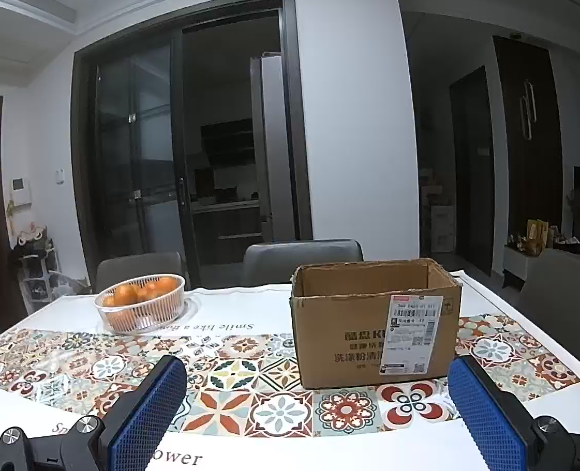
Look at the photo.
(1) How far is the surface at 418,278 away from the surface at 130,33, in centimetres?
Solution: 214.8
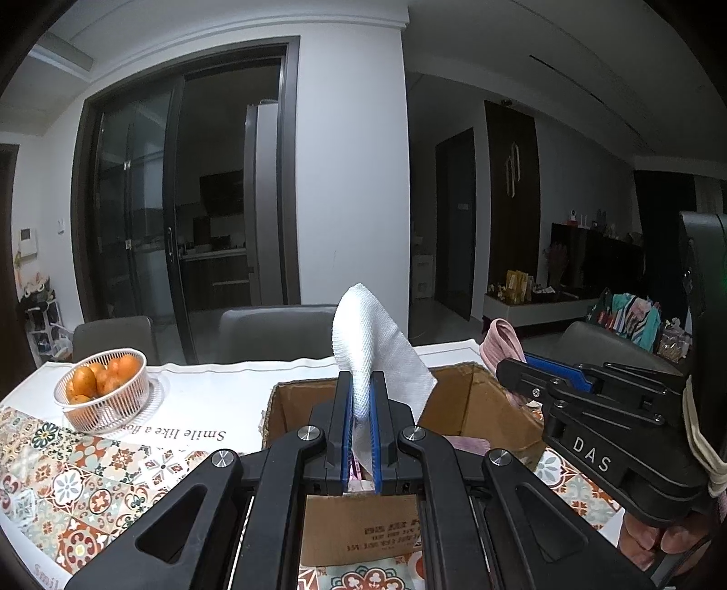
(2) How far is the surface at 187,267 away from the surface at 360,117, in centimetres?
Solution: 278.8
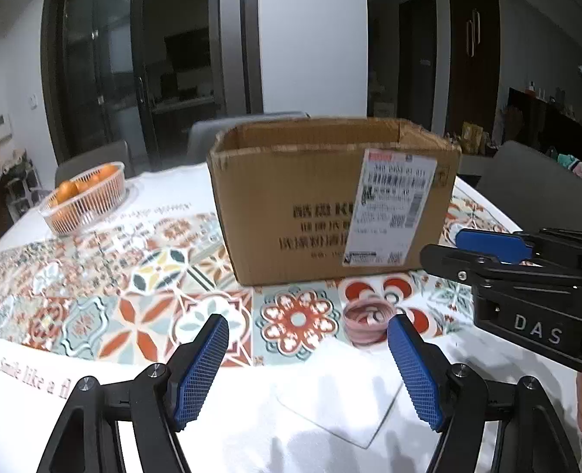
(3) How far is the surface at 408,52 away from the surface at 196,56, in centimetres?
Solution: 273.3
